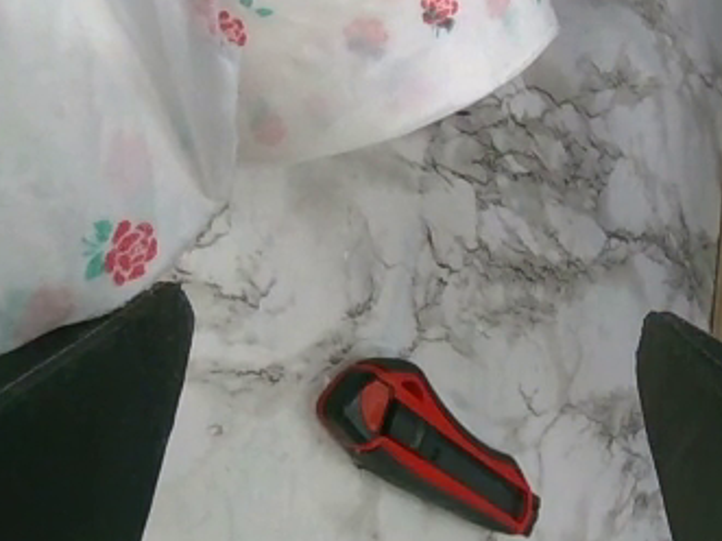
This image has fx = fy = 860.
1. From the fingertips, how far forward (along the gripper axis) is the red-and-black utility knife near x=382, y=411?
2.5in
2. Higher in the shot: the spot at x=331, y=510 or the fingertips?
the fingertips
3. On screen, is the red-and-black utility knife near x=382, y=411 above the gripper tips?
no
